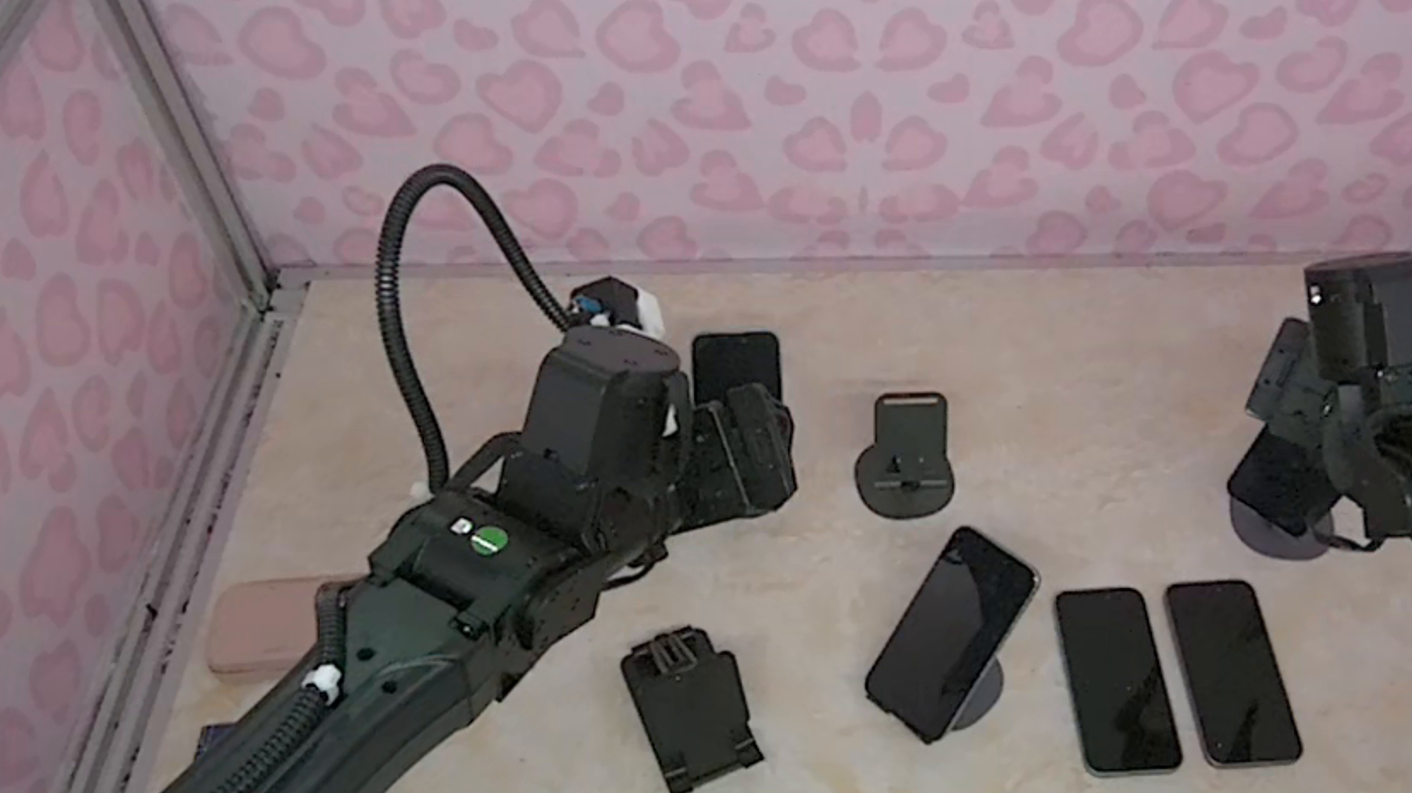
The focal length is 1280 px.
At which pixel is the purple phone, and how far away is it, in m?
(1115, 674), 0.952 m
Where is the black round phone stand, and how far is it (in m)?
(903, 477), 1.023 m
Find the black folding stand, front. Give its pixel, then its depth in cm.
(688, 693), 86.5 cm
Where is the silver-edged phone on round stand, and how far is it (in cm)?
(1235, 691), 94.7 cm
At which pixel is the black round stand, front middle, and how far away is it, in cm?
(987, 703), 94.6 cm
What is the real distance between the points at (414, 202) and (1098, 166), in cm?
76.5
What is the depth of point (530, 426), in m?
0.587
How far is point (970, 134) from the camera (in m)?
1.150
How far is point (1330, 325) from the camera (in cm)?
64.9
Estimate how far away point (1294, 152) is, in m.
1.174
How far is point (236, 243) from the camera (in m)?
1.201
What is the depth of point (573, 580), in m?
0.561
